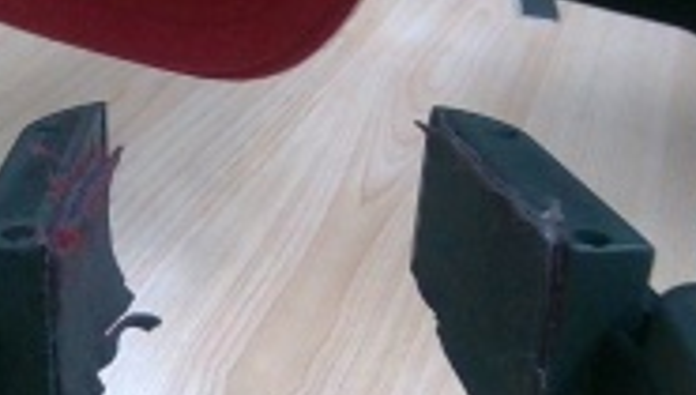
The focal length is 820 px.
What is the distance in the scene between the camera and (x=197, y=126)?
36.7 cm

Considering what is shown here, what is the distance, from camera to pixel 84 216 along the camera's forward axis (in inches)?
3.30

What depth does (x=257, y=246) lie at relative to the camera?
314mm

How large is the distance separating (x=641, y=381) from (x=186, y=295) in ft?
0.743

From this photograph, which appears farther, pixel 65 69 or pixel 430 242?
pixel 65 69

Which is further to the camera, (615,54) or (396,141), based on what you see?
(615,54)

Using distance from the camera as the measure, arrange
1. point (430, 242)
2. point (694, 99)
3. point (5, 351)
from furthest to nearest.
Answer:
point (694, 99) > point (430, 242) > point (5, 351)

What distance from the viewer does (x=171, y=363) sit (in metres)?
0.266

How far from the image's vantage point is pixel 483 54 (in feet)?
1.492

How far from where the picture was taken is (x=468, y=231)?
3.84 inches

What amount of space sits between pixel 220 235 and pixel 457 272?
0.222 meters

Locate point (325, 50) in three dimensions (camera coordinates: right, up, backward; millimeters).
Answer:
(-13, 78, -435)

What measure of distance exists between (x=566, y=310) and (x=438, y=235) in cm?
2.8

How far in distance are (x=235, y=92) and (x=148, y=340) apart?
6.26 inches

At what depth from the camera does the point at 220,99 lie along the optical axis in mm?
386

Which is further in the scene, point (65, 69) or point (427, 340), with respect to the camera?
point (65, 69)

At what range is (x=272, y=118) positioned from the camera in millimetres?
381

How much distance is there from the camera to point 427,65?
43.7 cm

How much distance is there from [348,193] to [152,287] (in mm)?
97

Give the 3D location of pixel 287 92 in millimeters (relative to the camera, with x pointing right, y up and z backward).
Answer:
(-30, 52, -400)

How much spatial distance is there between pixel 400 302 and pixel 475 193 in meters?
0.212

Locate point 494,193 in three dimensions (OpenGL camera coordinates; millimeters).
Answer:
(15, 1, -91)

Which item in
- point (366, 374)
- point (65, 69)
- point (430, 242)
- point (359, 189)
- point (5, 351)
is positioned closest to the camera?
point (5, 351)
